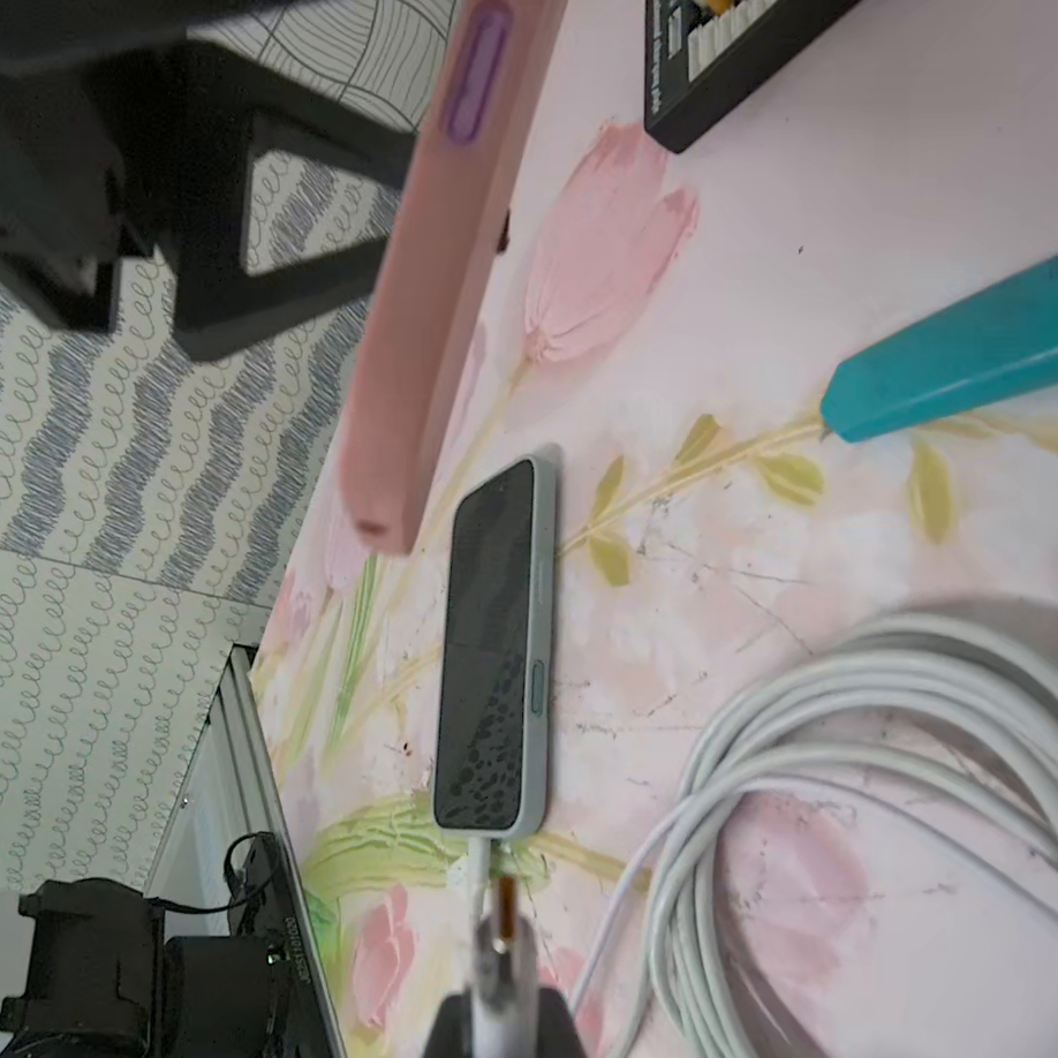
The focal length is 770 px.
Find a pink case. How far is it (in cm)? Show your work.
Pixel: (476, 128)
Endpoints: (399, 212), (498, 240)
Size in the image = sqrt((498 - 399)^2 + (240 - 212)^2) = 103 px
True size: about 1.3 cm
Distance from the camera = focal length * true size / size in the image = 770 * 1.3 / 103 = 9.7 cm
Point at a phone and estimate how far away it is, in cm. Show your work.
Pixel: (492, 723)
Endpoints: (488, 837), (500, 473)
Size in the image = sqrt((500 - 488)^2 + (837 - 473)^2) = 364 px
True size: about 14.7 cm
Distance from the camera = focal length * true size / size in the image = 770 * 14.7 / 364 = 31.1 cm
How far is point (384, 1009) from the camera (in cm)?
36.4
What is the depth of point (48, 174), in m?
0.116
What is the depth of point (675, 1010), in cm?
22.2
